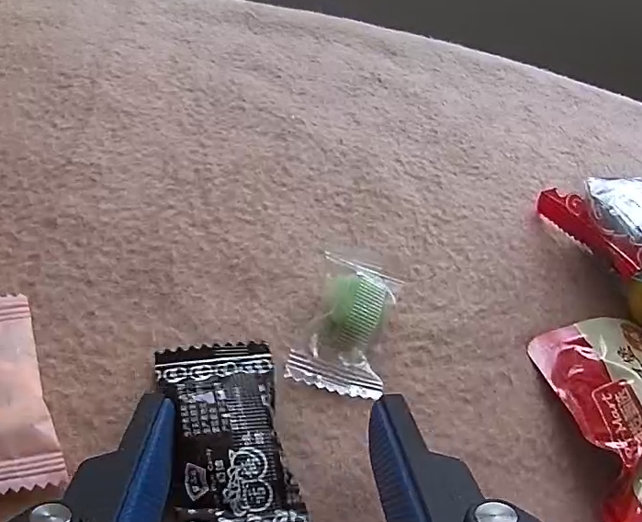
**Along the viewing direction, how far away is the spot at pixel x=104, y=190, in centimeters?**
~15.2 centimeters

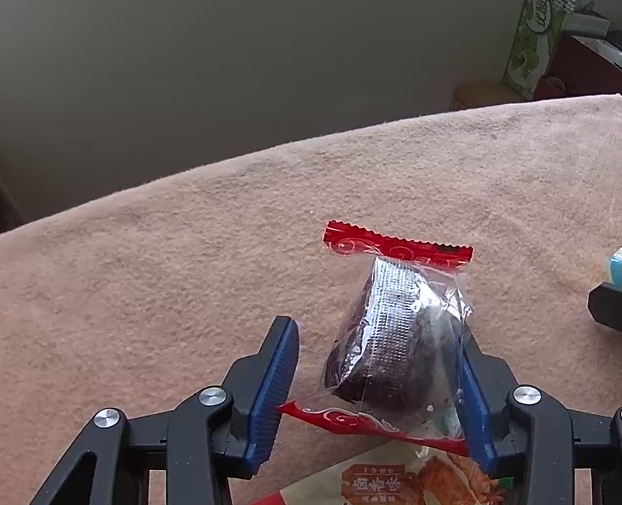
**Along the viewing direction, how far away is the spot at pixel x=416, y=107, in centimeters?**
~72.2 centimeters

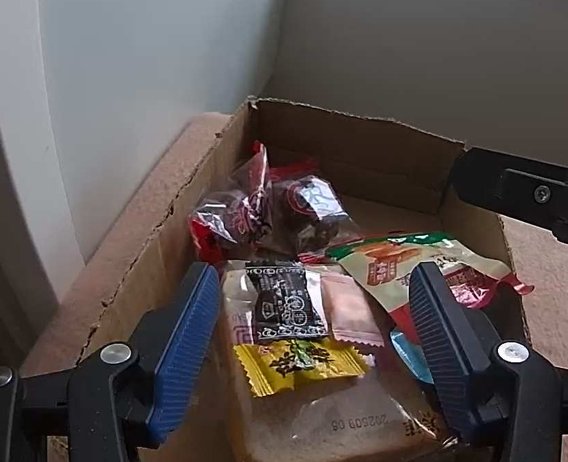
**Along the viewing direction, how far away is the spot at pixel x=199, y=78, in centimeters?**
~38.2 centimeters

